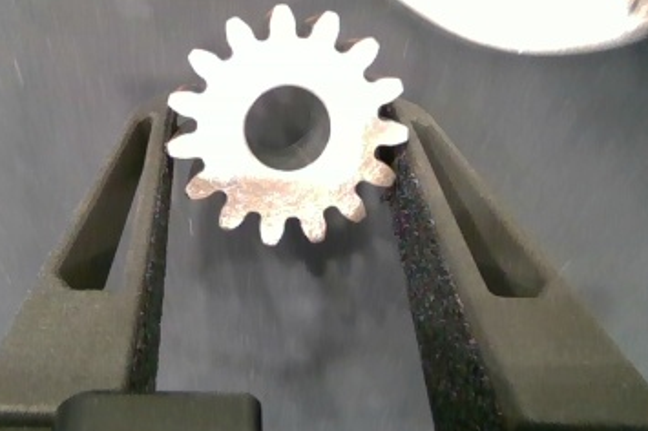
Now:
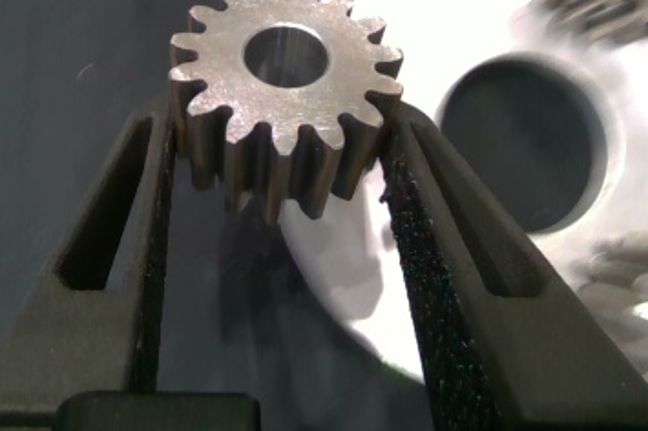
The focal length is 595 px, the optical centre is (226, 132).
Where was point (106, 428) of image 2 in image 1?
on the gripper
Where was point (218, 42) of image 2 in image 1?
moved
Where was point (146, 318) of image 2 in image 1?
on the gripper
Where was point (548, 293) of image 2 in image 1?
on the gripper
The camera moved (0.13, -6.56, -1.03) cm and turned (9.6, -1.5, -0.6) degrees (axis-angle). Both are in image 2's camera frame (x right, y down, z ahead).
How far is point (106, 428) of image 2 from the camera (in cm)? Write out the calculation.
Match in image 1: it moves with the camera, so can't triangulate
Estimated depth ≈ 6.0 cm
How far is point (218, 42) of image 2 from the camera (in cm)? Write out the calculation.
Match in image 1: it moved, so can't triangulate
Estimated depth ≈ 11.2 cm
